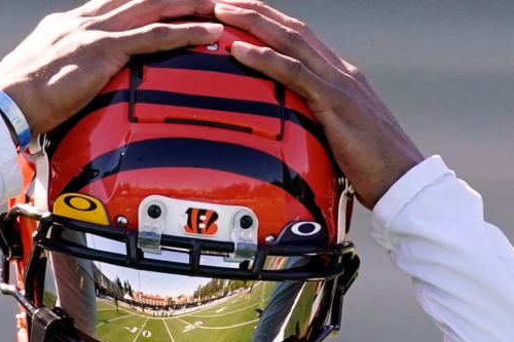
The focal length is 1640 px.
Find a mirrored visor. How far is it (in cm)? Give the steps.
Position in the image: (179, 308)
Edges: (44, 294), (311, 324)
Apparent size = √((311 − 44)² + (324 − 294)²) = 269 px
Actual size ≈ 20.3 cm
Distance = focal length × actual size ÷ apparent size = 1640 × 20.3 ÷ 269 = 123.8 cm
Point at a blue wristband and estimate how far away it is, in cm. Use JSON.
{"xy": [5, 110], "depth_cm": 120.1}
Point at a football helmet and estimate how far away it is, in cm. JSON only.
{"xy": [180, 238], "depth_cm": 120.1}
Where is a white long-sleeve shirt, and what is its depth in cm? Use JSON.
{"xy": [431, 229], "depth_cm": 122.3}
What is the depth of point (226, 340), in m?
1.242
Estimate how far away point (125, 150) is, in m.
1.222
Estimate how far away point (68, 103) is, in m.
1.213
